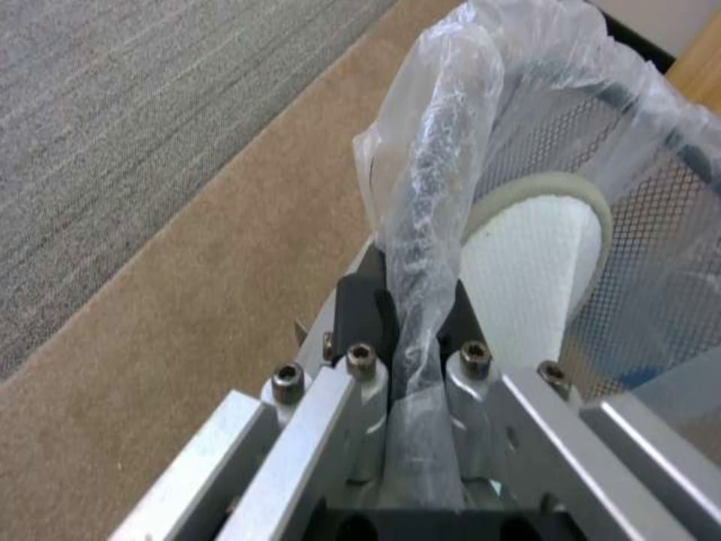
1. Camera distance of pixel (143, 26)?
Around 66.7 centimetres
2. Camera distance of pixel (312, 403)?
Around 7.8 centimetres
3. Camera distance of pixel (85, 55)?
Around 61.4 centimetres
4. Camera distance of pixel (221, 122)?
Around 60.0 centimetres
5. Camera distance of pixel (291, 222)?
Around 54.1 centimetres
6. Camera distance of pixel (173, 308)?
Around 45.8 centimetres
